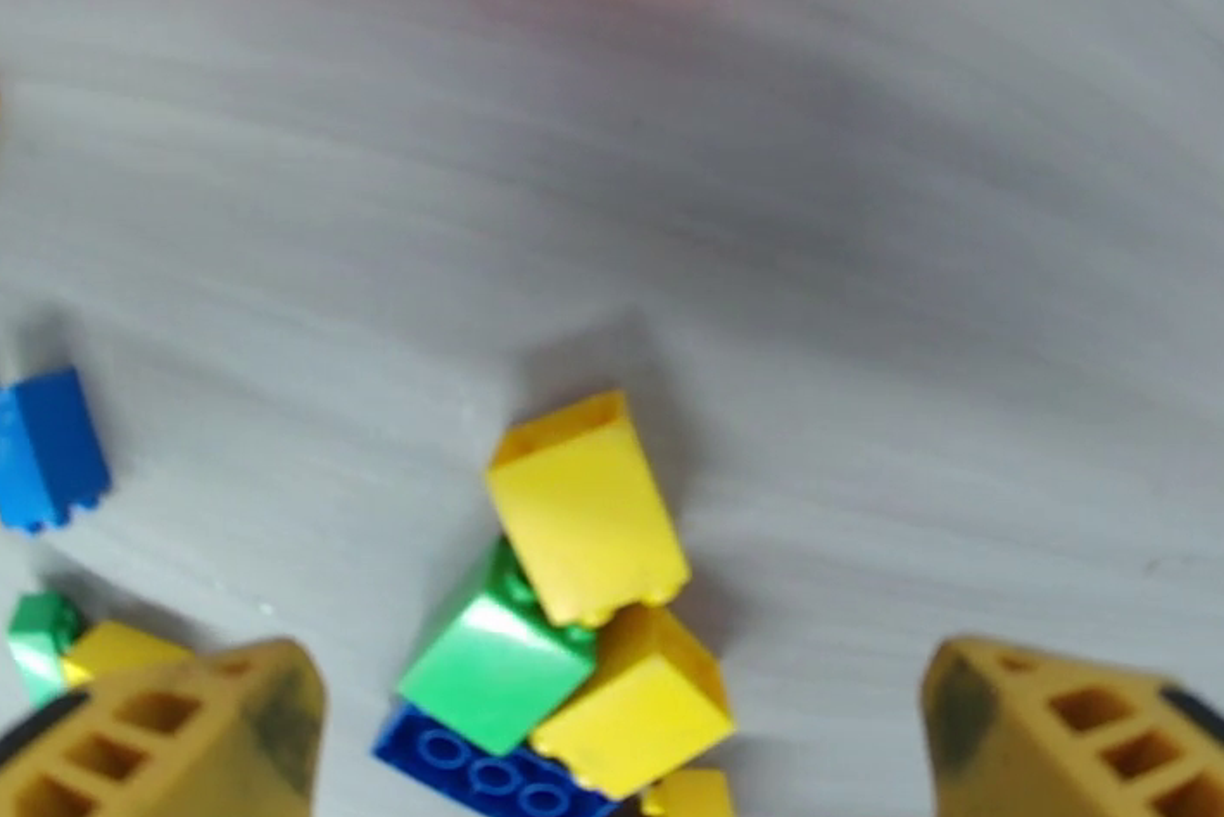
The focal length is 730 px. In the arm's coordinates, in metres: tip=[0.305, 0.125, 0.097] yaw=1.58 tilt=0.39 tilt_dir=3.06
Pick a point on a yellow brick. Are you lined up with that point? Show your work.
Yellow brick: at (572, 482)
Going straight down, the gripper lands at: (633, 543)
Gap right in the picture ~ -0.012 m
Gap up in the picture ~ 0.013 m
Picture right, in the arm's axes = (cos(yaw), sin(yaw)) = (cos(1.58), sin(1.58)) = (-0.009, 1.000)
Picture up, in the arm's axes = (-sin(yaw), cos(yaw)) = (-1.000, -0.009)
Move = gap right * picture right + gap up * picture up = -0.012 * (-0.009, 1.000) + 0.013 * (-1.000, -0.009) = (-0.013, -0.012) m
Target = tip + move = (0.305, 0.125) + (-0.013, -0.012) = (0.292, 0.113) m
Distance to move = sqrt((-0.013)**2 + (-0.012)**2) = 0.018 m
Lined up (within 0.02 m)? 0.018 < 0.02, so yes
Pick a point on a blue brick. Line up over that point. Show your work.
Blue brick: at (529, 793)
Going straight down, the gripper lands at: (633, 543)
Gap right in the picture ~ -0.029 m
Gap up in the picture ~ -0.087 m
Picture right, in the arm's axes = (cos(yaw), sin(yaw)) = (cos(1.58), sin(1.58)) = (-0.009, 1.000)
Picture up, in the arm's axes = (-sin(yaw), cos(yaw)) = (-1.000, -0.009)
Move = gap right * picture right + gap up * picture up = -0.029 * (-0.009, 1.000) + (-0.087) * (-1.000, -0.009) = (0.087, -0.028) m
Target = tip + move = (0.305, 0.125) + (0.087, -0.028) = (0.392, 0.097) m
Distance to move = sqrt(0.087**2 + (-0.028)**2) = 0.091 m
Lined up already (within 0.02 m)? 0.091 >= 0.02, so no
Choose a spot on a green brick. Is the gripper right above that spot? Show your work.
Green brick: at (491, 669)
Going straight down, the gripper lands at: (633, 543)
Gap right in the picture ~ -0.032 m
Gap up in the picture ~ -0.033 m
Picture right, in the arm's axes = (cos(yaw), sin(yaw)) = (cos(1.58), sin(1.58)) = (-0.009, 1.000)
Picture up, in the arm's axes = (-sin(yaw), cos(yaw)) = (-1.000, -0.009)
Move = gap right * picture right + gap up * picture up = -0.032 * (-0.009, 1.000) + (-0.033) * (-1.000, -0.009) = (0.033, -0.032) m
Target = tip + move = (0.305, 0.125) + (0.033, -0.032) = (0.338, 0.093) m
Distance to move = sqrt(0.033**2 + (-0.032)**2) = 0.046 m
Lined up (within 0.02 m)? 0.046 >= 0.02, so no
